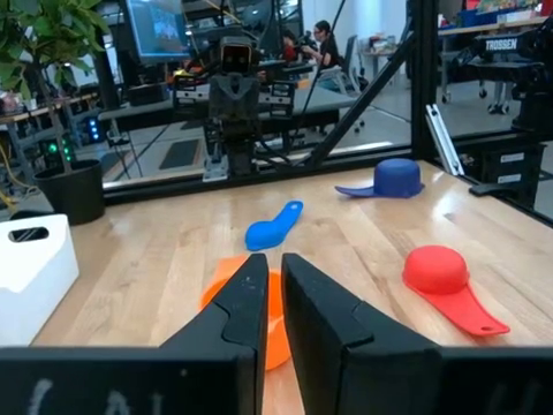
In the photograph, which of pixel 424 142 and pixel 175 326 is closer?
pixel 175 326

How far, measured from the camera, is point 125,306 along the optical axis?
40.6 cm

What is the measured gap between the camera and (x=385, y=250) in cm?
46.2

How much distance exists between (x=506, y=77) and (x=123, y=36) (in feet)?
3.24

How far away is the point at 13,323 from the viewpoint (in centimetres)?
33.4

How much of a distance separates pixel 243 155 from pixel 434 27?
0.41 meters

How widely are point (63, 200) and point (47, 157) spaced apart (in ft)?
16.25

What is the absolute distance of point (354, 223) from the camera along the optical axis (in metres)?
0.54

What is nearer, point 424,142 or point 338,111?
point 424,142

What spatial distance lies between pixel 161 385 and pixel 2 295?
14.96 inches

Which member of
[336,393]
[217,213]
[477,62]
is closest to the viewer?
[336,393]

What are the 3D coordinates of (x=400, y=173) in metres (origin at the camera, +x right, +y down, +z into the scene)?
(0.190, -0.053, 0.599)

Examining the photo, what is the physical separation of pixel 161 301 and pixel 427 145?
58.6 cm

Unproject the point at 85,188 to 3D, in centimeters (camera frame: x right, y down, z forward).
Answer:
(-34.2, -3.4, 63.8)

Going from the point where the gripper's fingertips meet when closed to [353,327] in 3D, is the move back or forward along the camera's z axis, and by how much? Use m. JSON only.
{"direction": "back", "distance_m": 0.045}

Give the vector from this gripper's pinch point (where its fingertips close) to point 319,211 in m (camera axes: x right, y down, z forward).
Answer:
(0.066, -0.014, 0.483)

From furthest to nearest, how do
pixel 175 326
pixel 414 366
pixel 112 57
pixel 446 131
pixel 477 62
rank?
1. pixel 112 57
2. pixel 477 62
3. pixel 446 131
4. pixel 175 326
5. pixel 414 366

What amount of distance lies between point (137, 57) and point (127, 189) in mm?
444

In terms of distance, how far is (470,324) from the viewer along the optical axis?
32.1 cm

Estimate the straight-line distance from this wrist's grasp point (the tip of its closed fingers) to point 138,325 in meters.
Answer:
0.32

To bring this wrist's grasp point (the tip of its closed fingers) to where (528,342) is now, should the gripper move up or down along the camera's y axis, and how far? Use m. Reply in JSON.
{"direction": "down", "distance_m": 0.086}

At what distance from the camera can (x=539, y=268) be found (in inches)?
15.58

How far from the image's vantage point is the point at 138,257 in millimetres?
515

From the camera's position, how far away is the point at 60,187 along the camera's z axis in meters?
0.61

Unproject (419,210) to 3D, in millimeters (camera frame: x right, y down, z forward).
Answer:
(204, 4, 556)

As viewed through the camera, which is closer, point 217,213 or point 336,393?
point 336,393

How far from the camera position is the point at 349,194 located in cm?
62.6
